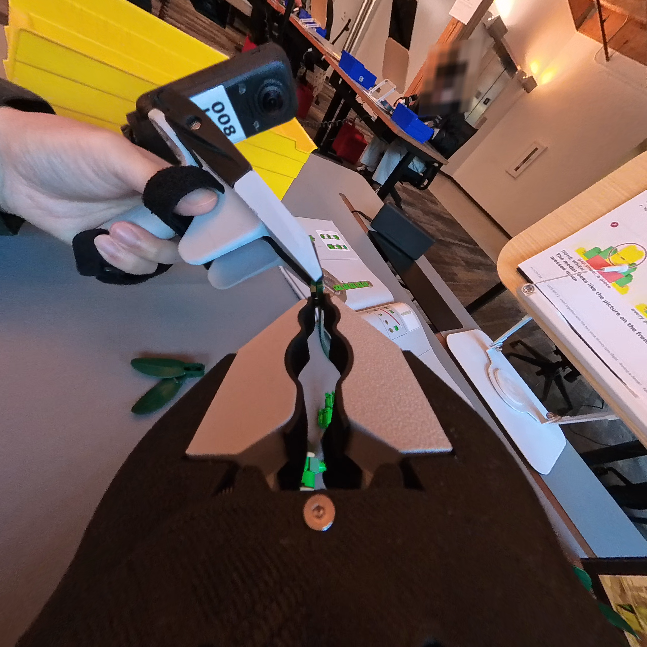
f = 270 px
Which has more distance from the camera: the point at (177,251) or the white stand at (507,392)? The white stand at (507,392), I'd say.
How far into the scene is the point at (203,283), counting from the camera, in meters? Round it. It's about 0.27 meters away.
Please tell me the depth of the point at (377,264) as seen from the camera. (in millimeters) About 490 millimeters.
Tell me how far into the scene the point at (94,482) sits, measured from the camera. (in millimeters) 152 millimeters from the camera.
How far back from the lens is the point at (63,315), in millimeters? It's about 193 millimeters away.
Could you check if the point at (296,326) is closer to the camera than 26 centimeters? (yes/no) yes
